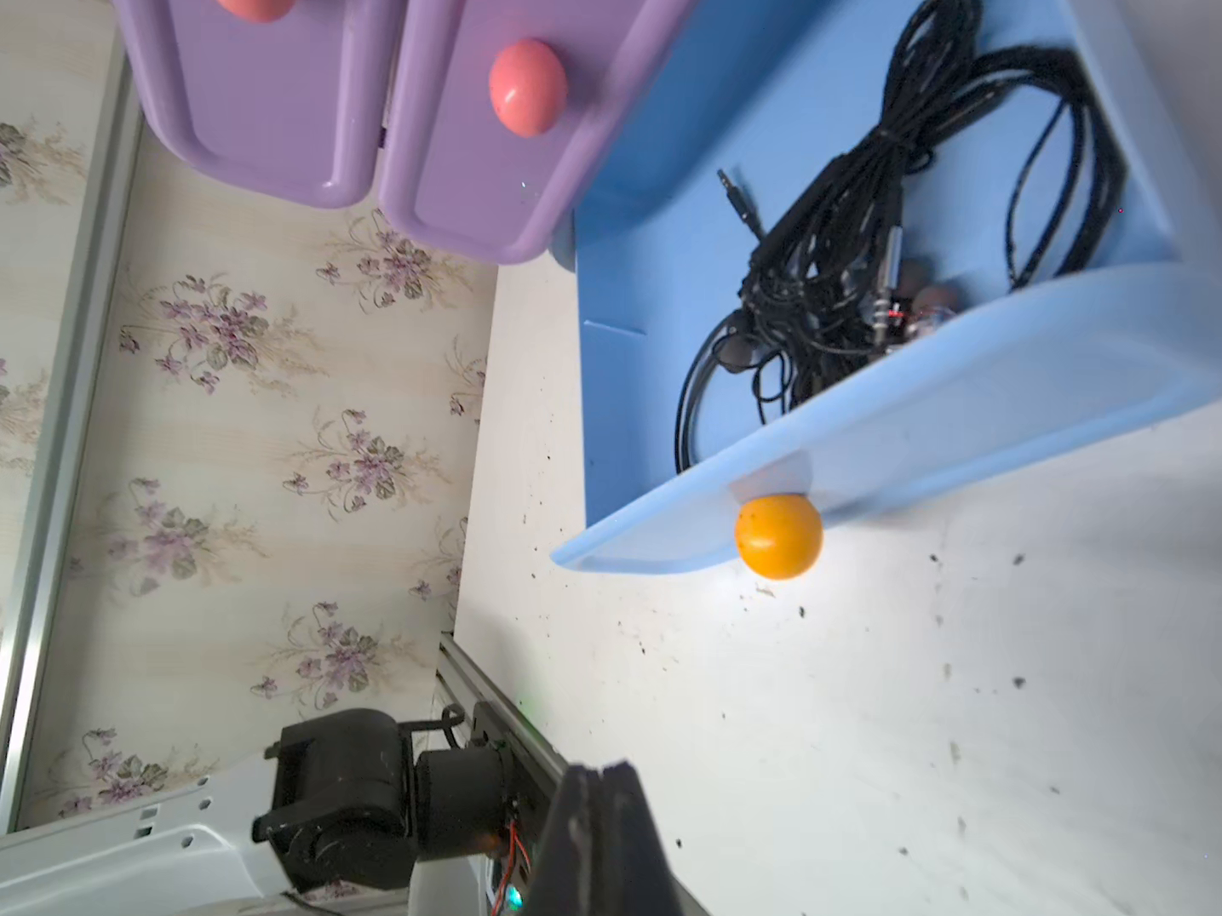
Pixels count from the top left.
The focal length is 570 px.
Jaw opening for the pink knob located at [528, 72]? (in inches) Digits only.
0.9
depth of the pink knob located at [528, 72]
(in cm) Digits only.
16.7
